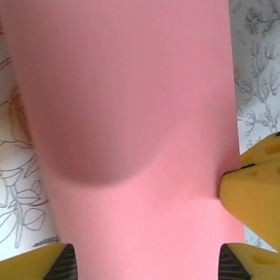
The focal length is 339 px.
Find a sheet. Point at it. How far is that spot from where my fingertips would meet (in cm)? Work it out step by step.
Where the fingertips would meet: pixel (148, 258), depth ≈ 9.4 cm
Sheet: pixel (130, 99), depth ≈ 11.3 cm
Forward = object depth − fingertip depth = 11.3 − 9.4 = 1.9 cm
Right of the fingertips ≈ -0.6 cm
Down from the fingertips ≈ -4.6 cm
Straight-line distance = √(forward² + right² + down²) = √(1.9² + (-0.6)² + (-4.6)²) = 5.0 cm
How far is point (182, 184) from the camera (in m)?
0.14
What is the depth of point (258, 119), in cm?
24.3
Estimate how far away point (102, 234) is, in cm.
12.5
